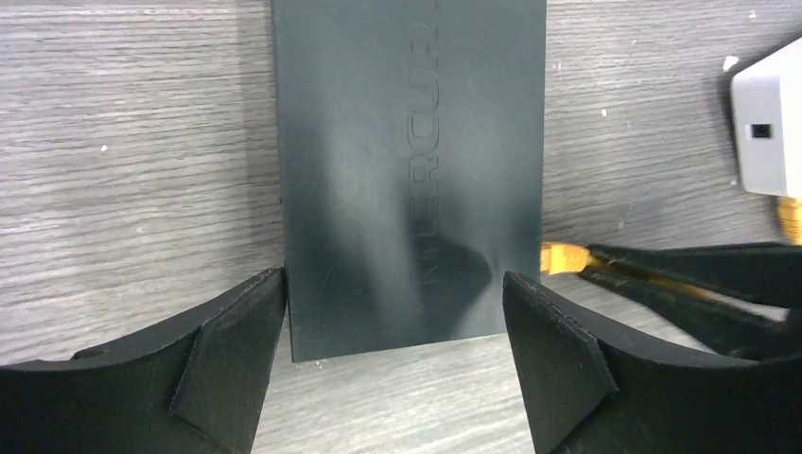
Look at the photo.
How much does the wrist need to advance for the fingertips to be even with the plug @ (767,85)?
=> 9.3 cm
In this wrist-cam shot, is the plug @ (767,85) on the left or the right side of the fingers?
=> right
